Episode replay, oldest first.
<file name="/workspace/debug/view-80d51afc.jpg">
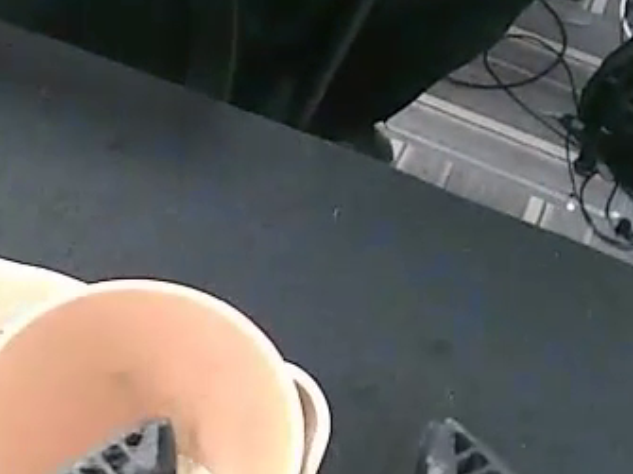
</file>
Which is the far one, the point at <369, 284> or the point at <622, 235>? the point at <622, 235>
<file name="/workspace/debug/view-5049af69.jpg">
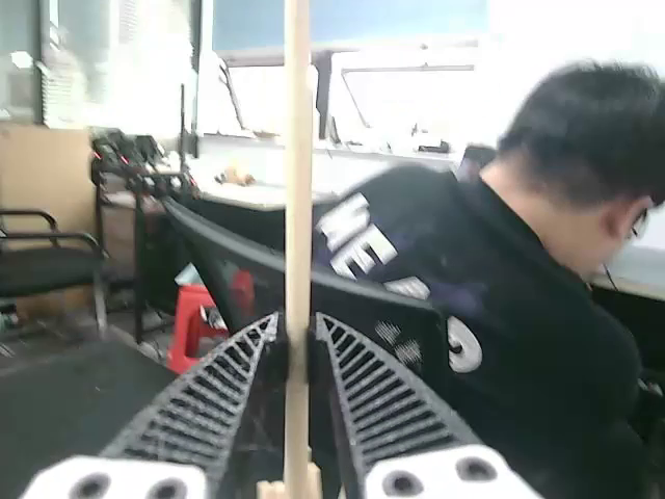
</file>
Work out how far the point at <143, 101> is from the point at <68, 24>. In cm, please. 50.7 cm
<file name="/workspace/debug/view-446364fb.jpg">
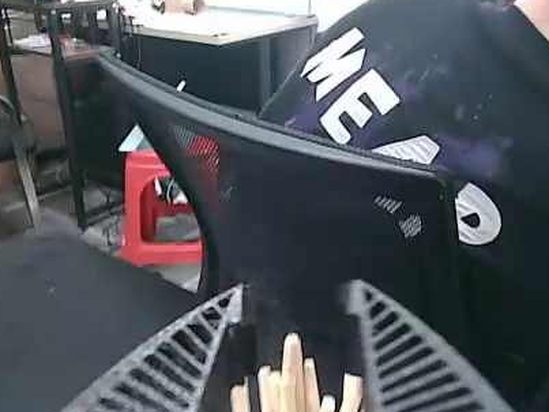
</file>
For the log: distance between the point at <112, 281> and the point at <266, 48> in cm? 152.5 cm
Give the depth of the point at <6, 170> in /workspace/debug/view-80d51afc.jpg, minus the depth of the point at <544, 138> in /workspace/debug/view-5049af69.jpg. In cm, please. -6.5 cm
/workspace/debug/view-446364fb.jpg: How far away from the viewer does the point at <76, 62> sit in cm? 175.0 cm
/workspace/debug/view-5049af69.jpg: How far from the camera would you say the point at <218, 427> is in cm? 8.6 cm
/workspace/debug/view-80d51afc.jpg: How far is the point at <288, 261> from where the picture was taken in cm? 40.1 cm
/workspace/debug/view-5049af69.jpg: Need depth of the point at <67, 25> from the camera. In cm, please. 238.8 cm
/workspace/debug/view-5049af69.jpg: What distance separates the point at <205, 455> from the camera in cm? 8.0 cm
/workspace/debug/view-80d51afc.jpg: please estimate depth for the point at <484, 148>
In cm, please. 111.8 cm
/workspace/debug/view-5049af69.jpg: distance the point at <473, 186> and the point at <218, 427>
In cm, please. 45.6 cm
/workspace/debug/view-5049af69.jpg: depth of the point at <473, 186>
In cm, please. 49.7 cm
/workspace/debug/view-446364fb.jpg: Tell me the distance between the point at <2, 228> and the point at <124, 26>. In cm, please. 70.2 cm
